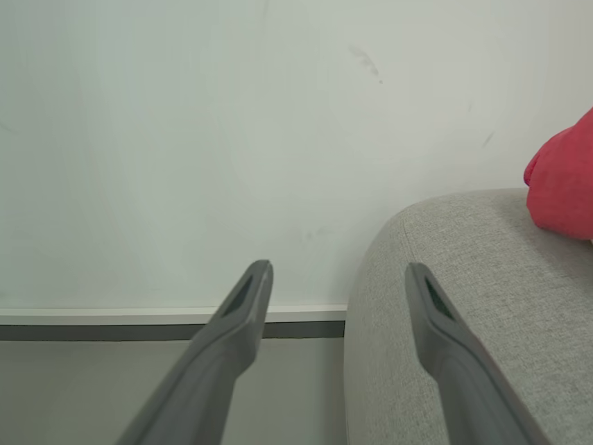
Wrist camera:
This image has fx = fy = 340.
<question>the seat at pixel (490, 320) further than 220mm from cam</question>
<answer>no</answer>
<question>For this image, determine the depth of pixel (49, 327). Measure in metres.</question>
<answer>~0.594m</answer>
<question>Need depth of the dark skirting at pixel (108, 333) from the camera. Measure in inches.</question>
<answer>~23.3in</answer>
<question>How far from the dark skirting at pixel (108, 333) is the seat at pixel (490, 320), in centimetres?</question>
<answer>~61.4cm</answer>
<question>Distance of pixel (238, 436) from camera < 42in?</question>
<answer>yes</answer>
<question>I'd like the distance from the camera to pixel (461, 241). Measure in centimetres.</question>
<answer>~22.6cm</answer>
